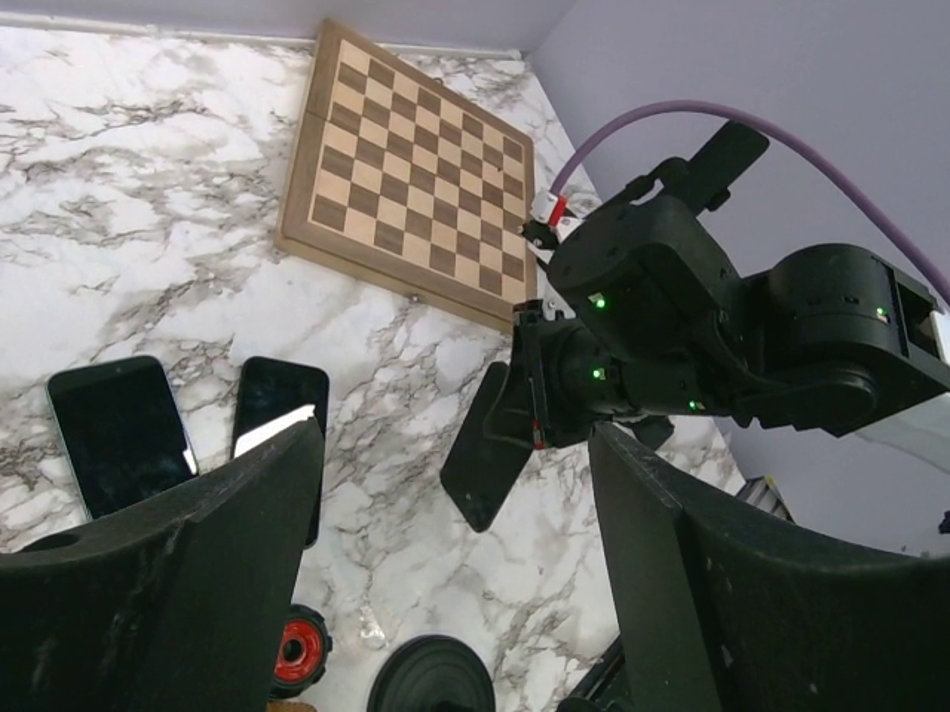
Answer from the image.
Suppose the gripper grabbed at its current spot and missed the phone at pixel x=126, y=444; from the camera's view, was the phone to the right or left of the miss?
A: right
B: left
B

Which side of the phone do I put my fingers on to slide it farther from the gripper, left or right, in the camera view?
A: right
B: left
A

